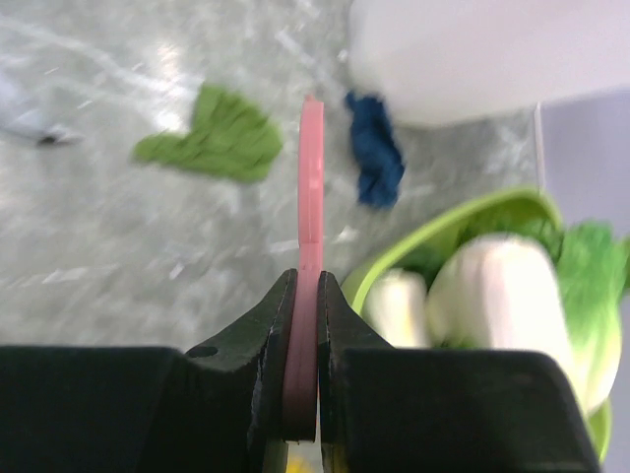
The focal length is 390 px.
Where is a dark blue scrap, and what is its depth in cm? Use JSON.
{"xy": [377, 155], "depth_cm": 37.0}
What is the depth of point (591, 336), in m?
0.313
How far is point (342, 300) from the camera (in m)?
0.110
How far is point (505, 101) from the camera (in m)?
0.302
